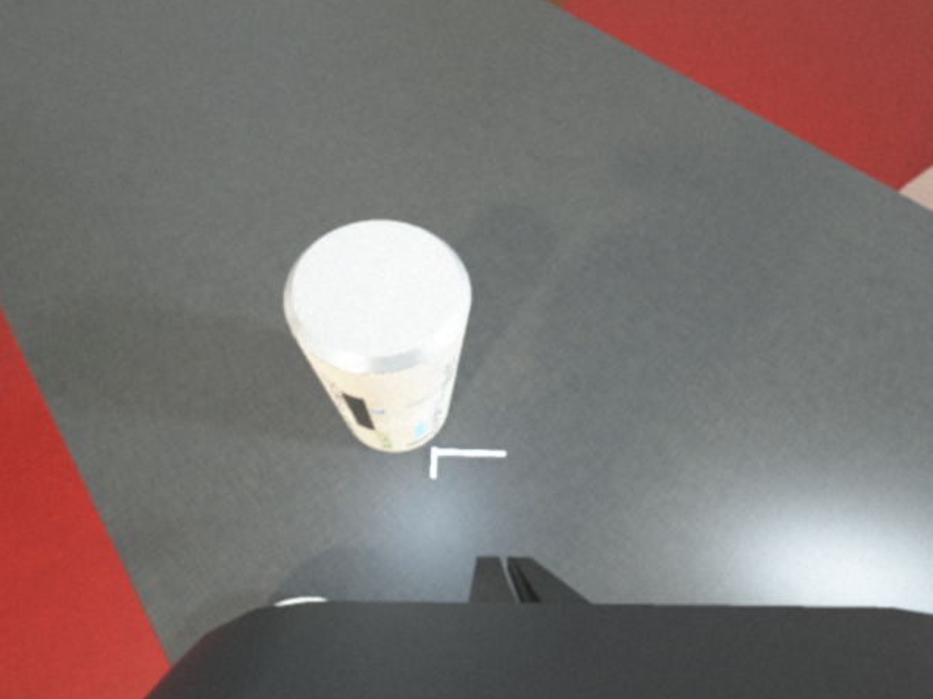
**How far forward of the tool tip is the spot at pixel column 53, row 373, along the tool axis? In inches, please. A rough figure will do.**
5 inches

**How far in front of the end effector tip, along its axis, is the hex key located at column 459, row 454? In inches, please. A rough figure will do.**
4 inches

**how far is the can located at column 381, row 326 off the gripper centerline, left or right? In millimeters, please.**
left by 39 millimeters

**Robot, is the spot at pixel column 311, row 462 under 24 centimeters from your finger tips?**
yep

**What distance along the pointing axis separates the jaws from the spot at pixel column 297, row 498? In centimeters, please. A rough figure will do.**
9 centimeters

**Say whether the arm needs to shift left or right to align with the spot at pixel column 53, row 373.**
left

